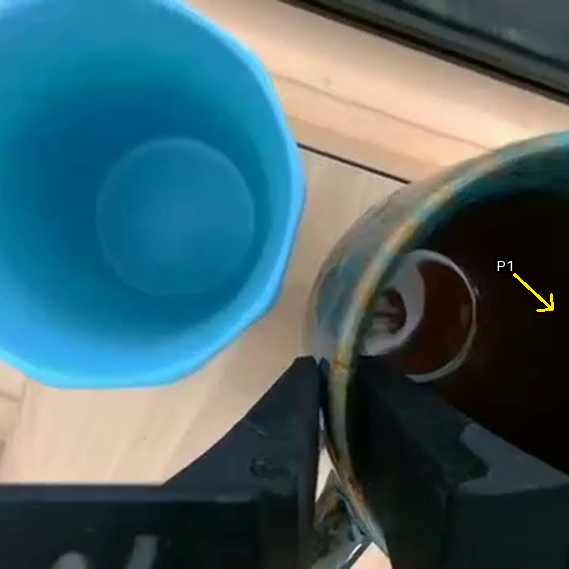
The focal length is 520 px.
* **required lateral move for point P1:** Right
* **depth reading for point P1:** 7 in
